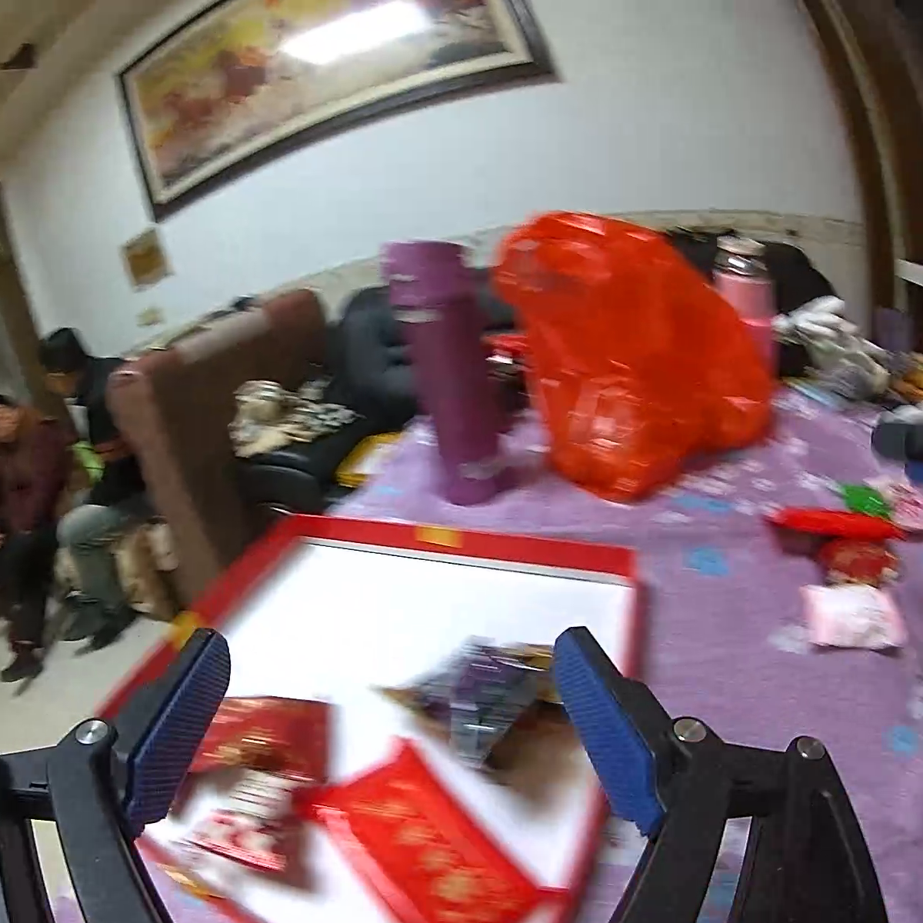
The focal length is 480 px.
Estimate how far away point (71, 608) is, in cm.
173.3
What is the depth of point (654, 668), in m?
0.212
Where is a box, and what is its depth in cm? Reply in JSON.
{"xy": [613, 554], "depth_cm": 26.9}
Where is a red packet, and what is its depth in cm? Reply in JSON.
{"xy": [436, 846], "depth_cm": 14.8}
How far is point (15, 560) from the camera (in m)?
1.597
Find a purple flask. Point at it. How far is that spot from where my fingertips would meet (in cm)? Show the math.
Where the fingertips would meet: at (389, 627), depth ≈ 13.1 cm
Purple flask: at (453, 369), depth ≈ 35.2 cm
Ahead = object depth − fingertip depth = 35.2 − 13.1 = 22.1 cm
Right of the fingertips ≈ 4.8 cm
Down from the fingertips ≈ -13.8 cm
Distance = √(ahead² + right² + down²) = √(22.1² + 4.8² + (-13.8)²) = 26.5 cm
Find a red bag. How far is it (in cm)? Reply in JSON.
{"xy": [630, 346], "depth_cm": 32.9}
